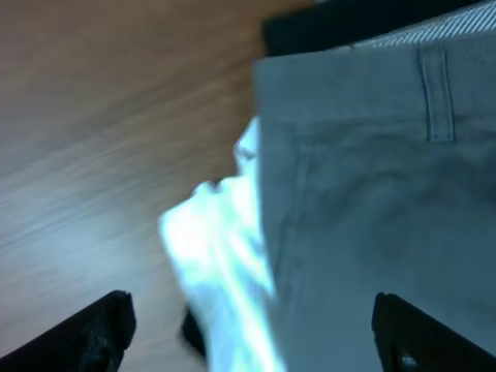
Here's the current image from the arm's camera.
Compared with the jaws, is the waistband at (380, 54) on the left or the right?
right
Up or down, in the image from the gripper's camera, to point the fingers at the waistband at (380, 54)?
up
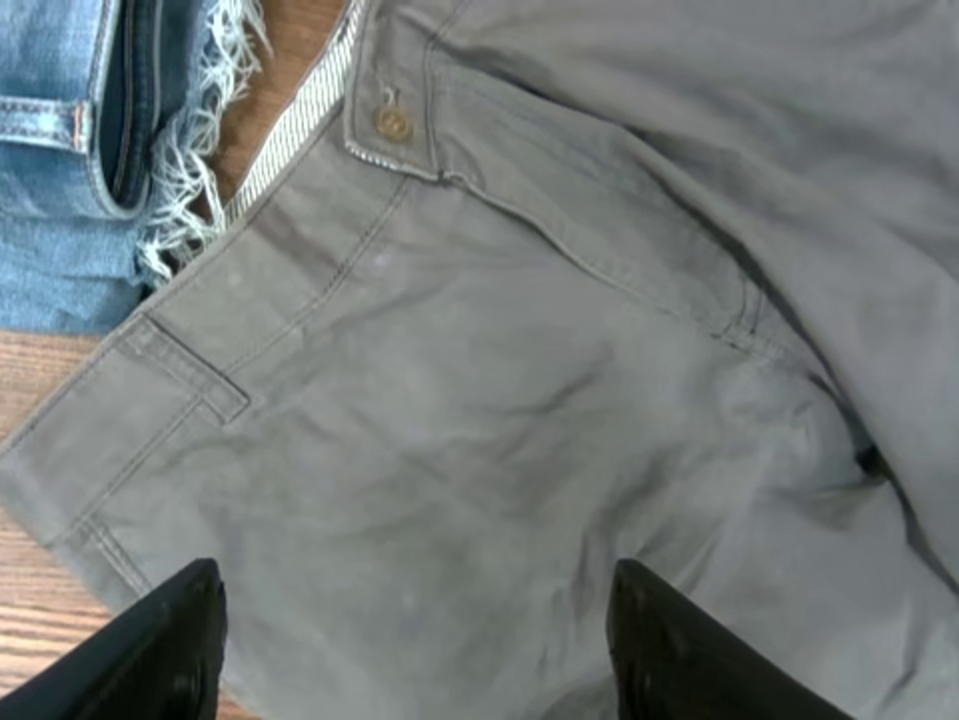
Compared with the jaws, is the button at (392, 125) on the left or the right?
left
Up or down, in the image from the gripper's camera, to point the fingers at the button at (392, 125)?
up
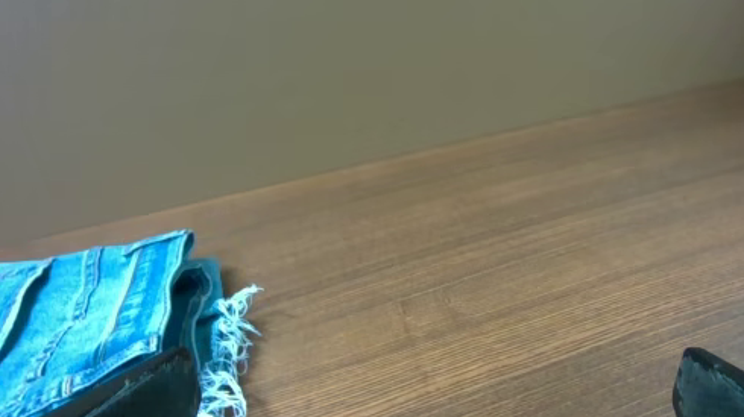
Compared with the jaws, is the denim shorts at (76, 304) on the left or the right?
left
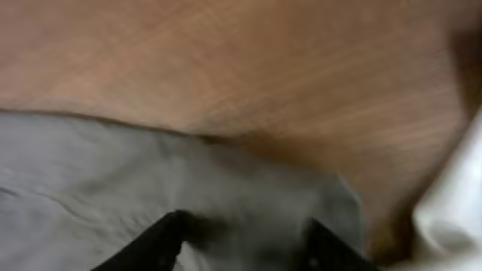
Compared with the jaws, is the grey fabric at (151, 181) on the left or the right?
left
